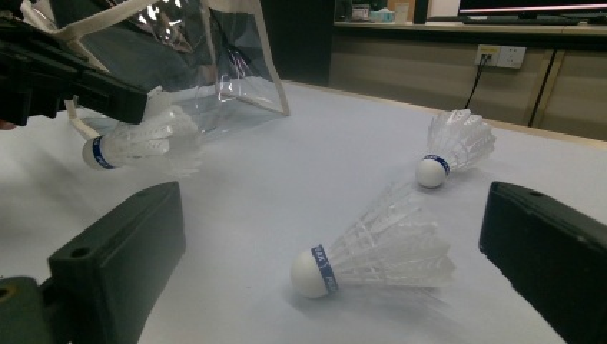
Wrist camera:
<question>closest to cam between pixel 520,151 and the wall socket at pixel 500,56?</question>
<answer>pixel 520,151</answer>
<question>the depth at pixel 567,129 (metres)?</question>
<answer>around 1.215m</answer>
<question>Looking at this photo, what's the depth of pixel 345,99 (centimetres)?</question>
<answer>around 54.3cm</answer>
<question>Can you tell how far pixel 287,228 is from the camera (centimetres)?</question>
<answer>around 23.0cm</answer>
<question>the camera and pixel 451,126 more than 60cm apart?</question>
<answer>no</answer>
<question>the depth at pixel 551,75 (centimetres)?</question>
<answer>around 118.0cm</answer>
